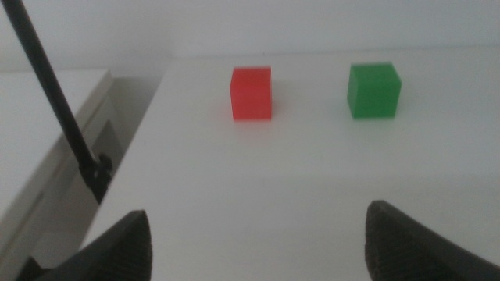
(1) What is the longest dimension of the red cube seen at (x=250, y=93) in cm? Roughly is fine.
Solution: Somewhere around 7 cm.
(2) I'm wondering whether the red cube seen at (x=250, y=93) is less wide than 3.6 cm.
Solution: No
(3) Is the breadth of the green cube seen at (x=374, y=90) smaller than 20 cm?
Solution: Yes
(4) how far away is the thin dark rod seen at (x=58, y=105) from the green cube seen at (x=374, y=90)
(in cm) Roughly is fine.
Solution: About 37 cm, straight-line.
